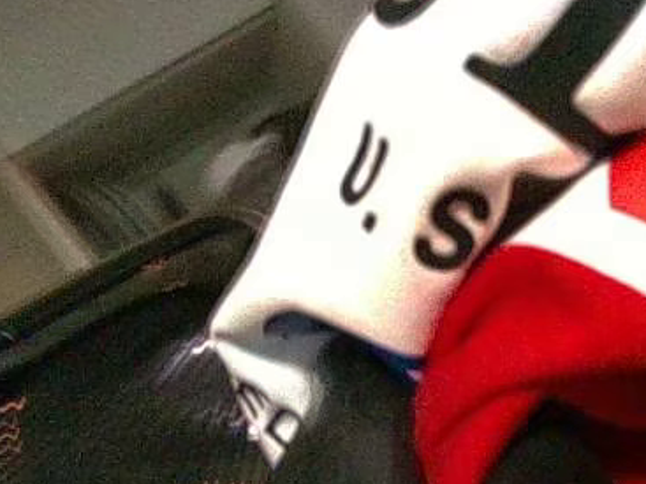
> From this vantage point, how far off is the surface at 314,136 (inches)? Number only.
3.2
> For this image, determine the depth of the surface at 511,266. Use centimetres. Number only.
6.4
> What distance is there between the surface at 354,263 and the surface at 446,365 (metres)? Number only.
0.014
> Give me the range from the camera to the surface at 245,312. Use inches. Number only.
3.5
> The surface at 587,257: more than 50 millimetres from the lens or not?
yes
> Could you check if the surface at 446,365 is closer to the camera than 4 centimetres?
no
